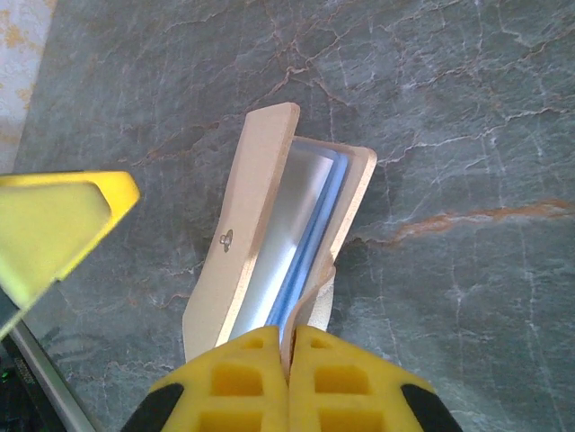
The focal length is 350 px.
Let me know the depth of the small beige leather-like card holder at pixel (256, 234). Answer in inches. About 4.4 in
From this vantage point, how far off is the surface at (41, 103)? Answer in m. About 0.428 m
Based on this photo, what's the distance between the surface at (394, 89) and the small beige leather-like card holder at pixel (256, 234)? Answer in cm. About 8.5 cm
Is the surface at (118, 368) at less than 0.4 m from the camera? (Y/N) Y
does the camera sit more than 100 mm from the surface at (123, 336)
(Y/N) Y
